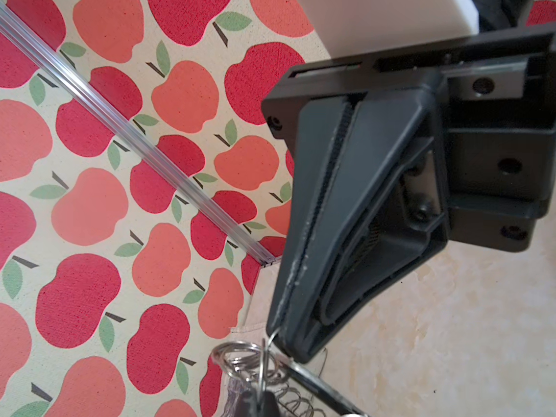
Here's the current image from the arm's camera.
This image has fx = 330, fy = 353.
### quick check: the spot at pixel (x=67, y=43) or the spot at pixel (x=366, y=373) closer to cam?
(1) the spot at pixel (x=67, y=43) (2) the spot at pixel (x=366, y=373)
2

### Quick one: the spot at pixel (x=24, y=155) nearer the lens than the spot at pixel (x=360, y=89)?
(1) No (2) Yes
1

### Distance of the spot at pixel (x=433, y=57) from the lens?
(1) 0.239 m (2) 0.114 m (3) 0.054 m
2

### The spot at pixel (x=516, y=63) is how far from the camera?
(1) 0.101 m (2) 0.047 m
1

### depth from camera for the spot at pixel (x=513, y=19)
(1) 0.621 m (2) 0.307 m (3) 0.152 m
3

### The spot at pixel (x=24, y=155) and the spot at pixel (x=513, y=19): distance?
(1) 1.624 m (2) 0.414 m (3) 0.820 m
3

